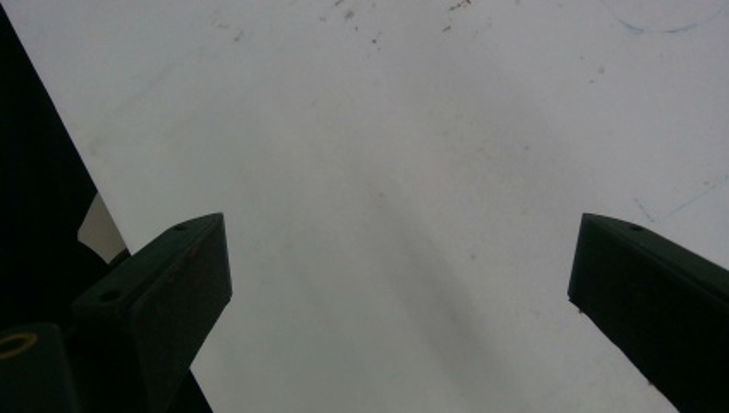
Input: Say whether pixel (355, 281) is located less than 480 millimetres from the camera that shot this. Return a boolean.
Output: True
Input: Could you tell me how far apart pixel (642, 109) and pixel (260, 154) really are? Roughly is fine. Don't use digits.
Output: Two hundred seven millimetres.
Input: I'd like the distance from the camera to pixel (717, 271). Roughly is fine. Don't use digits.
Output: Sixty-eight millimetres.
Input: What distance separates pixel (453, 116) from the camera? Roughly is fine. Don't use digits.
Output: Two hundred four millimetres.
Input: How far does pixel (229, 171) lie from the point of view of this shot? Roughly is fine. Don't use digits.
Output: Two hundred sixteen millimetres.
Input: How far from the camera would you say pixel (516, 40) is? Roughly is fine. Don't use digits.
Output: Two hundred five millimetres.
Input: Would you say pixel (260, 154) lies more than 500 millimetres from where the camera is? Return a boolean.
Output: False
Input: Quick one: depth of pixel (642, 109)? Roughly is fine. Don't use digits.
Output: One hundred ninety-four millimetres.
